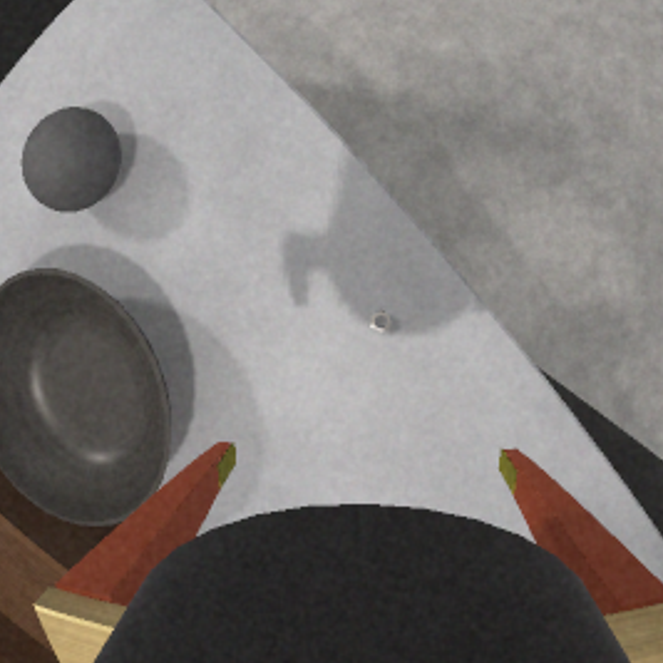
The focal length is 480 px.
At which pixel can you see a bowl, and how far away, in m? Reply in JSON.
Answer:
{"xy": [68, 398], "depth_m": 0.267}

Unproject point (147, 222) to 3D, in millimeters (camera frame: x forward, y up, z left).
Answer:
(249, 59, 103)

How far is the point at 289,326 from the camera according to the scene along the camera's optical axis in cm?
25.1

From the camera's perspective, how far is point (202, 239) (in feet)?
0.813

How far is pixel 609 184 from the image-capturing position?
1.062m

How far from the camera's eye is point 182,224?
248 mm

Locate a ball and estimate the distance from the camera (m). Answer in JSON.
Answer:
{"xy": [70, 160], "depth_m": 0.197}

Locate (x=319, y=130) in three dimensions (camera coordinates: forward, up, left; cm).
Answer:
(23.3, 10.3, 0.8)

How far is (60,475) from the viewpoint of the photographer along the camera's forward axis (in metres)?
0.259

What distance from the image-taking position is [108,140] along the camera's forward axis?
211 millimetres

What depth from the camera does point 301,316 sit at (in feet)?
0.818

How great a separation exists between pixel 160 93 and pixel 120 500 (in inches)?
9.00

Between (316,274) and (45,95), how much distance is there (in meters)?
0.212

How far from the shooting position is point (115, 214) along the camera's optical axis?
0.822 ft

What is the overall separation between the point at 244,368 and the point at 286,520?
217mm
